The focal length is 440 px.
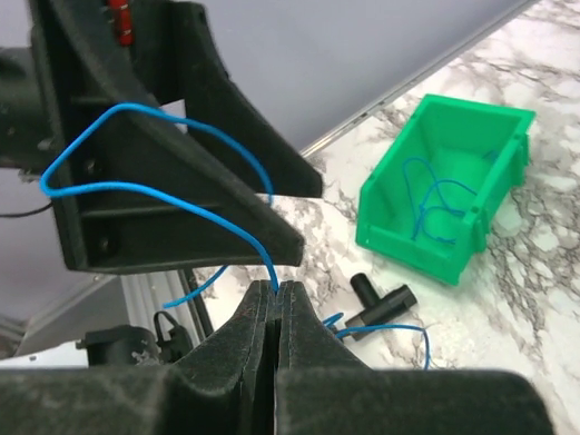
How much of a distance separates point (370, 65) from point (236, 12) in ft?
0.714

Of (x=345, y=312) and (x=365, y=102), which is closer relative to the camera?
(x=345, y=312)

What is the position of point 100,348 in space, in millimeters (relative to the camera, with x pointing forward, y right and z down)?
(397, -173, 120)

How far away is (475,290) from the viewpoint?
0.428 metres

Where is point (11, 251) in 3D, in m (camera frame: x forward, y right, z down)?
(0.614, -0.391, 0.049)

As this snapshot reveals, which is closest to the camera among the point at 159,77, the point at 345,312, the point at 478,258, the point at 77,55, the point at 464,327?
the point at 77,55

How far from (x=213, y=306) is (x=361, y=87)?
388mm

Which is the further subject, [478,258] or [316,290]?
[316,290]

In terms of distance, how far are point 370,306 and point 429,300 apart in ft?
0.199

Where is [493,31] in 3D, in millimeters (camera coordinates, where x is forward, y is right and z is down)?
(617, 288, -263)

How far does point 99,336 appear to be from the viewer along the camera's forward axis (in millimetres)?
404

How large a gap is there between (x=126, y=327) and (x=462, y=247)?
0.327 m

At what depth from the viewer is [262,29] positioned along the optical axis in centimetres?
55.3

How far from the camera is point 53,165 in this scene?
0.475 feet

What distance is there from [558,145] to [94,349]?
20.55 inches

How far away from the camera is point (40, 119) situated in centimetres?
18.0

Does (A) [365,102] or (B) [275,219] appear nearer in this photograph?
(B) [275,219]

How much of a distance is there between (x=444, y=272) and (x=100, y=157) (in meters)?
0.343

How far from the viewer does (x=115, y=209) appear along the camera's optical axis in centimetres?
15.9

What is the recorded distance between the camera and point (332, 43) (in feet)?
1.979

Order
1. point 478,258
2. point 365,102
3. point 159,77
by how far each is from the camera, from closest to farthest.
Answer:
point 159,77, point 478,258, point 365,102

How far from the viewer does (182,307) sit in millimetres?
580

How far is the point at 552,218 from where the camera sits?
0.435 metres
